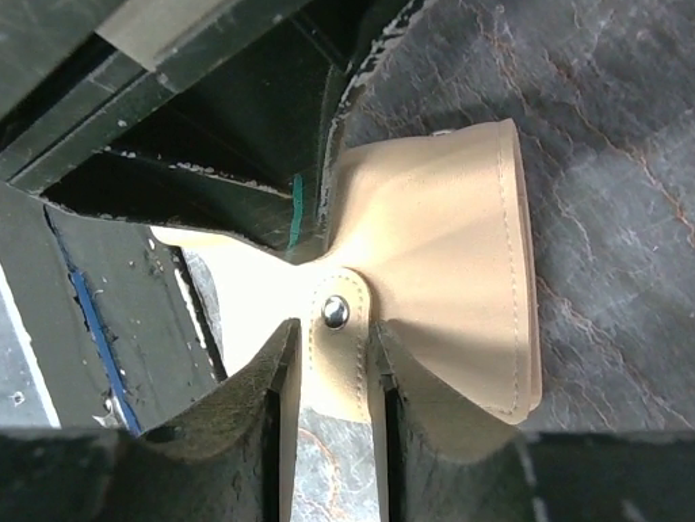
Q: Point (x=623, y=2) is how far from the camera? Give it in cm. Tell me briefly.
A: The z-distance from the camera to point (x=623, y=2) is 11.8 centimeters.
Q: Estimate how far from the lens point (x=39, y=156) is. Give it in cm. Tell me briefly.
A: Along the camera's viewing axis, point (x=39, y=156) is 8.7 centimeters out.
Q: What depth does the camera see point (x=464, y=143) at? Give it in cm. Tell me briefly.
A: Looking through the camera, point (x=464, y=143) is about 12.2 centimeters away.
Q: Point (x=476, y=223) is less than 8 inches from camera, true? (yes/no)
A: Yes.
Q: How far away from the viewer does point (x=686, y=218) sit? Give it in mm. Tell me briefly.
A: From the viewpoint of this photo, point (x=686, y=218) is 119 millimeters away.
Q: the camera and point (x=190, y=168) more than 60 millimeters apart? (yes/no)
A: Yes.
